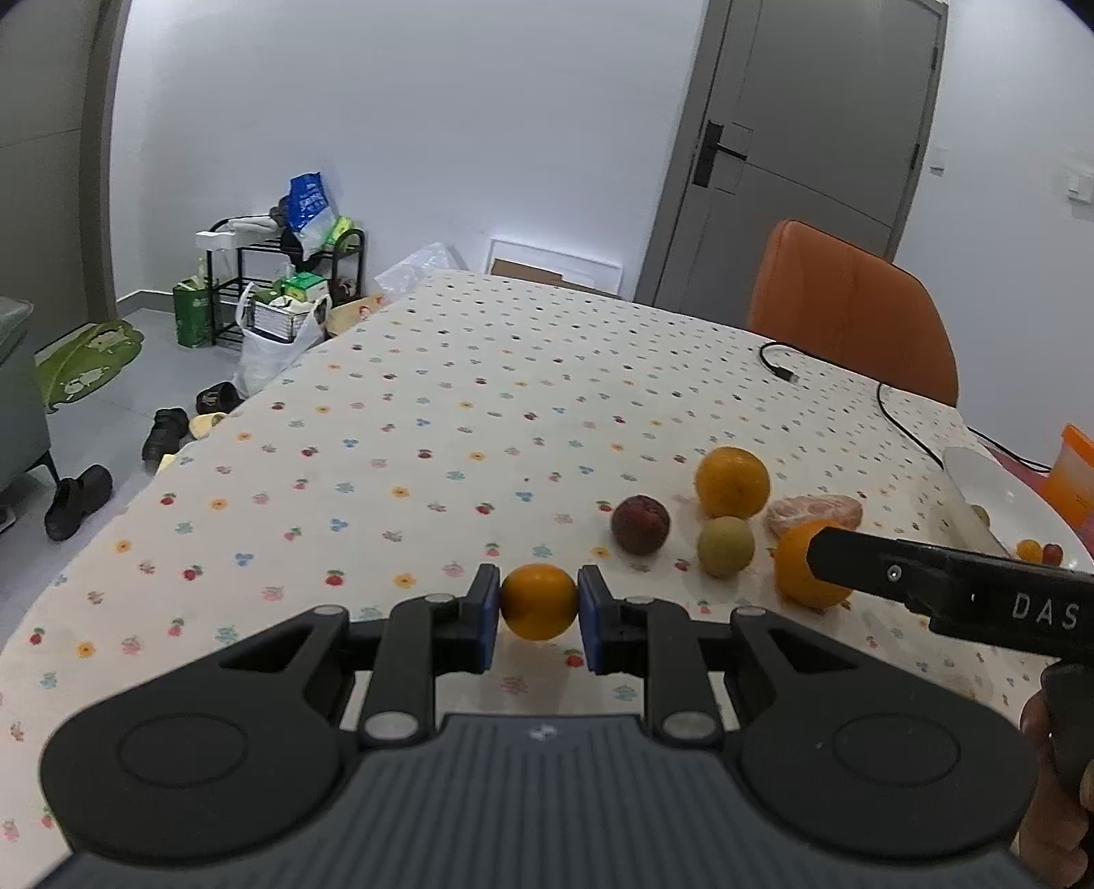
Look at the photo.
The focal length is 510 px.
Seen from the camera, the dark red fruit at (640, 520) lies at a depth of 0.21 meters.
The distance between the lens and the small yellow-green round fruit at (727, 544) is 0.20 meters.
